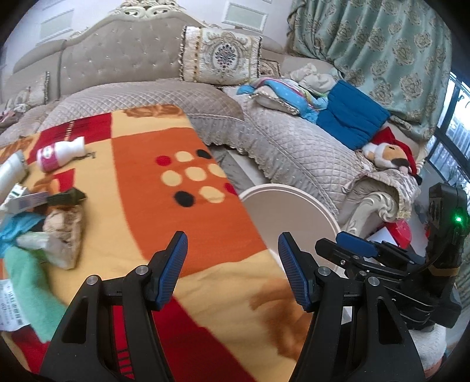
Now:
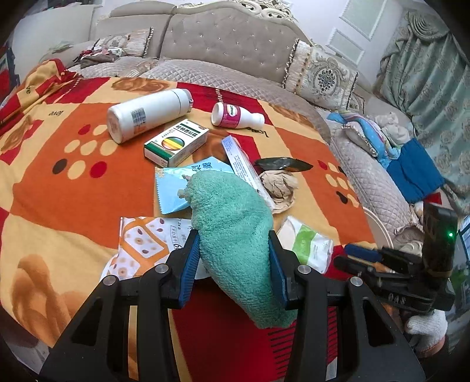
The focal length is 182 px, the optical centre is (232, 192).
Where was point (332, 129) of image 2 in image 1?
[243, 102]
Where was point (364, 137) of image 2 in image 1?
[278, 98]
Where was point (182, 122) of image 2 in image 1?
[13, 189]
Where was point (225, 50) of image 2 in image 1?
[115, 66]
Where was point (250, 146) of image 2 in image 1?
[67, 181]
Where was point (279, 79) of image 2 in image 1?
[176, 73]
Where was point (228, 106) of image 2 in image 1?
[45, 149]
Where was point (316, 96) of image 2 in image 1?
[219, 76]
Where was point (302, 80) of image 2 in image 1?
[198, 66]
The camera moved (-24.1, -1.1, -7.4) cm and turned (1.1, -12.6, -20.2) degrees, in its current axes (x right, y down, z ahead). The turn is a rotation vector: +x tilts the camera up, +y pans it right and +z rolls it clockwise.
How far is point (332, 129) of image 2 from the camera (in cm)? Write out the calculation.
Same point in image 1: (243, 102)
Lens distortion: too large to triangulate
Depth by eye: about 119.0 cm
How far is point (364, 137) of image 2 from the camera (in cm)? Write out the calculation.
Same point in image 1: (278, 98)
Lens distortion: too large to triangulate
Depth by eye: about 91.3 cm
